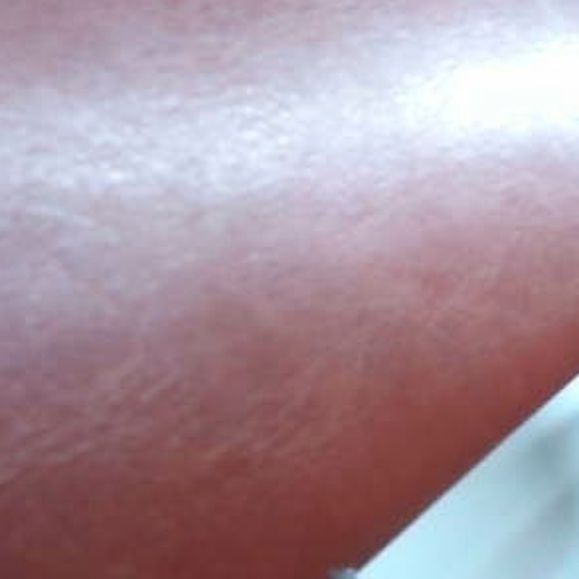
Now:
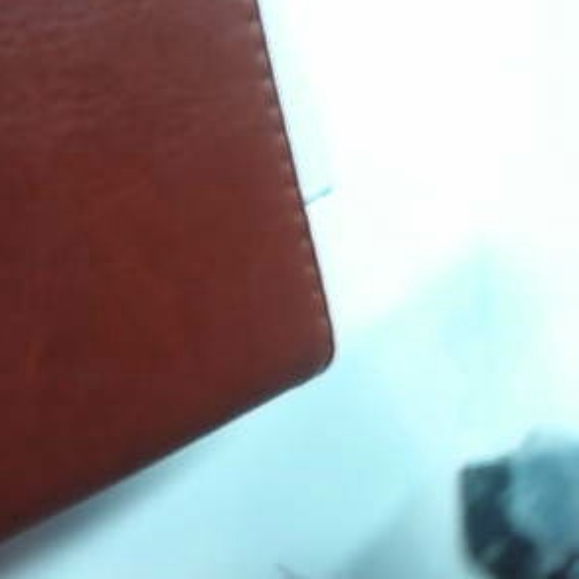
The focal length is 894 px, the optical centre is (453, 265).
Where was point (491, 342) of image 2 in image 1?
out of view
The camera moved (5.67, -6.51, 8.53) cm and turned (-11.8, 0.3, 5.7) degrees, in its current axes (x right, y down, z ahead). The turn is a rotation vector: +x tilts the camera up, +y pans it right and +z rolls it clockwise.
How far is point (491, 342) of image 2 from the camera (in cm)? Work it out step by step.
Match in image 1: out of view, so can't triangulate
Estimated depth ~ 26.1 cm
